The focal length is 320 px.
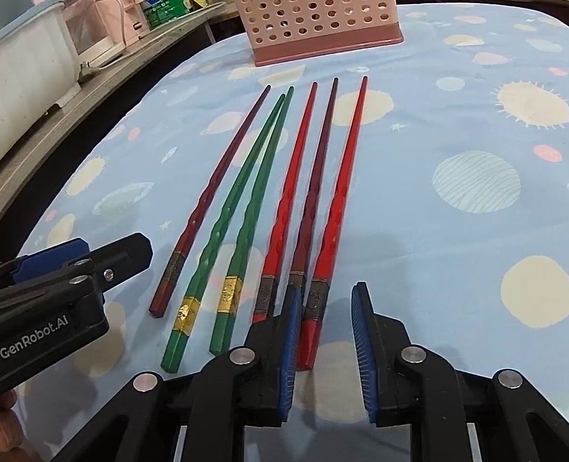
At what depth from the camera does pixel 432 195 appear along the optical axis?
0.504 ft

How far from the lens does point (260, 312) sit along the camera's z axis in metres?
0.14

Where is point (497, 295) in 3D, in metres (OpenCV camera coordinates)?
(0.087, 0.028, 0.109)

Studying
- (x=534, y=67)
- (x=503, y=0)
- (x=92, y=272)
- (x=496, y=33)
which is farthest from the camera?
(x=503, y=0)

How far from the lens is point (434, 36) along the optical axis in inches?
11.47

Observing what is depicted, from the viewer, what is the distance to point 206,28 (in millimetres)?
655

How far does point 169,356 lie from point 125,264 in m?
0.05

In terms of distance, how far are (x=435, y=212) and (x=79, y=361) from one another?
0.744 ft

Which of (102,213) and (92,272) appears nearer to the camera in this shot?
(92,272)

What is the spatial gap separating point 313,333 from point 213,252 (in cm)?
7.8

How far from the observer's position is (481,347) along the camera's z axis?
10.0 centimetres

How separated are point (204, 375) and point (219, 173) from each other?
17.2 centimetres

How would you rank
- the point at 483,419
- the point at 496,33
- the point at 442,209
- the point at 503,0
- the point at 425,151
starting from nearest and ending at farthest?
1. the point at 483,419
2. the point at 442,209
3. the point at 425,151
4. the point at 496,33
5. the point at 503,0

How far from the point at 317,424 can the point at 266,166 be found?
6.21 inches

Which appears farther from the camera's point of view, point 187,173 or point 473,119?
point 187,173

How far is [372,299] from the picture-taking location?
13.1 cm

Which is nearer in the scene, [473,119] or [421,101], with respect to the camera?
[473,119]

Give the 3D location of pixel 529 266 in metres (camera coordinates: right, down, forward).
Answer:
(0.107, 0.017, 0.110)

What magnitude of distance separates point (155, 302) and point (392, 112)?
7.92 inches

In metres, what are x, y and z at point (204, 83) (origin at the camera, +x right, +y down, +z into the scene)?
(-0.111, -0.192, 0.383)

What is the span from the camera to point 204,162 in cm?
24.7

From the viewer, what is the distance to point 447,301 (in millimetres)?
117

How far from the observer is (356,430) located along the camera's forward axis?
9.8 cm
